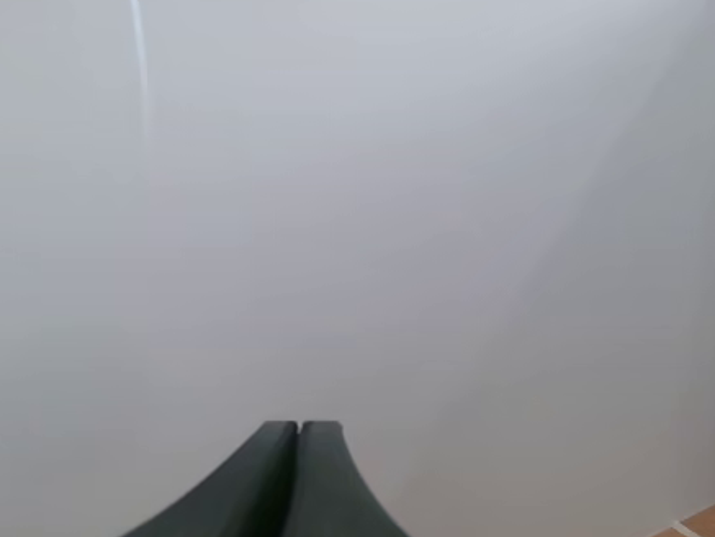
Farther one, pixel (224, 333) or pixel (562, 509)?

pixel (562, 509)

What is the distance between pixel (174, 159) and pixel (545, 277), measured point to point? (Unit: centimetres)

about 40.9 cm

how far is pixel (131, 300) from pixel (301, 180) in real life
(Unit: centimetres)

about 19.7 cm

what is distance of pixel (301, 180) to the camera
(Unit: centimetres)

about 62.9 cm

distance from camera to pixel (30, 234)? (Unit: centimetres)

about 57.0 cm

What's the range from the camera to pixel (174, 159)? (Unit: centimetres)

about 60.1 cm

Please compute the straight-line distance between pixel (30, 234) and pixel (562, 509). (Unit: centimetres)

about 63.7 cm

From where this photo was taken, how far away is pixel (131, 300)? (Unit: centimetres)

about 59.5 cm

